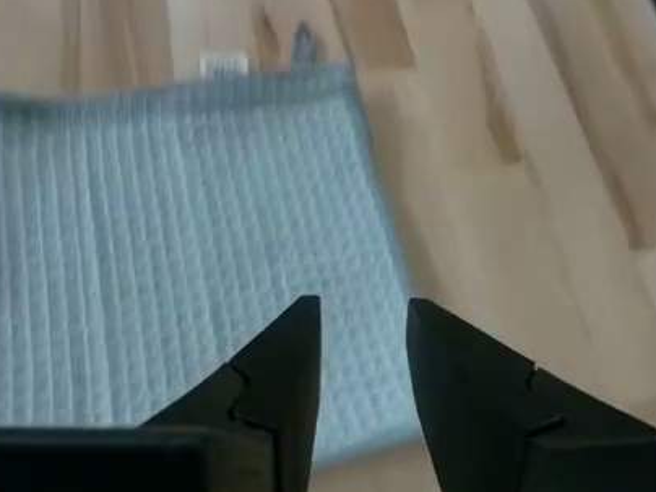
Question: distance camera the small white tag at [223, 62]
Report lengths in cm.
Answer: 28.0

Question: How far from the camera would you say the point at [565, 481] is? Report lengths in cm.
Answer: 5.2

Question: In this picture, how far from the camera is the point at [525, 83]? Report lengths in cm.
Answer: 31.2

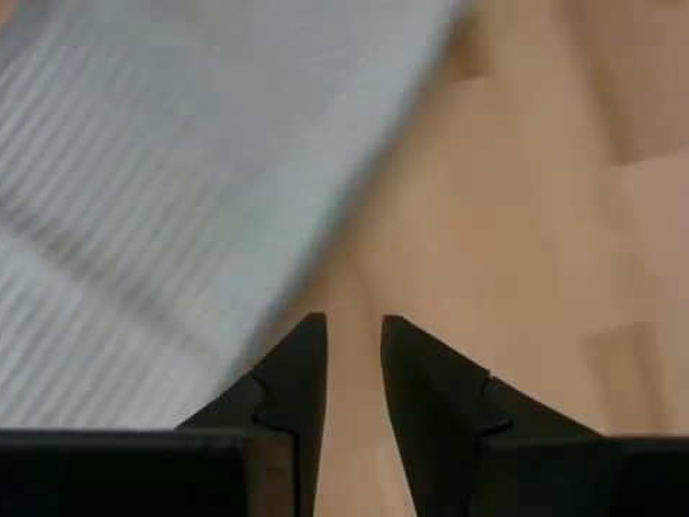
Question: distance camera the cloth at [139, 187]
Report lengths in cm.
Answer: 19.3

Question: How far from the camera would you say the point at [190, 369] is? Report lengths in cm.
Answer: 18.8

Question: In this picture, how far from the camera is the point at [23, 395]? Report lengths in cm.
Answer: 17.9

